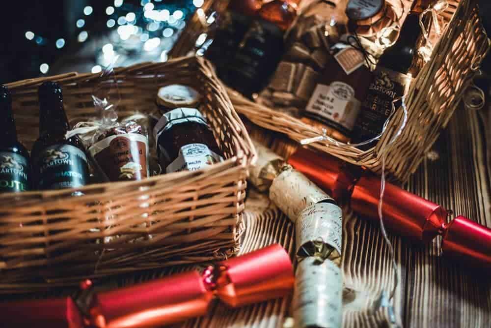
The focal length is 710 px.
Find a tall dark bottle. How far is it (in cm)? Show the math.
Position in the image: (56, 147)
Endpoints: (46, 82), (63, 188)
Size in pixels = √((63 - 46)² + (188 - 82)²) = 107 px
True size ≈ 13.8 cm
Depth = focal length · true size / size in pixels = 710 · 13.8 / 107 = 91.6 cm
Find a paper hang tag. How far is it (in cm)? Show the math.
Position in the image: (349, 59)
Endpoints: (334, 55), (364, 63)
Size in pixels = √((364 - 334)² + (63 - 55)²) = 31 px
True size ≈ 4.6 cm
Depth = focal length · true size / size in pixels = 710 · 4.6 / 31 = 105.4 cm
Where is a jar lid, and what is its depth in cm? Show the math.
Position in the image: (177, 96)
Endpoints: (157, 96), (200, 97)
Size in pixels = √((200 - 157)² + (97 - 96)²) = 43 px
True size ≈ 6.3 cm
Depth = focal length · true size / size in pixels = 710 · 6.3 / 43 = 104.0 cm
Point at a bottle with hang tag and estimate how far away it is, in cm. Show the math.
Position in the image: (340, 92)
Endpoints: (328, 134), (352, 37)
Size in pixels = √((352 - 328)² + (134 - 37)²) = 100 px
True size ≈ 15.1 cm
Depth = focal length · true size / size in pixels = 710 · 15.1 / 100 = 107.2 cm
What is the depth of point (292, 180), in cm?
101.8
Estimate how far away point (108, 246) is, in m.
0.877
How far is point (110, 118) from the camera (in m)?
1.026
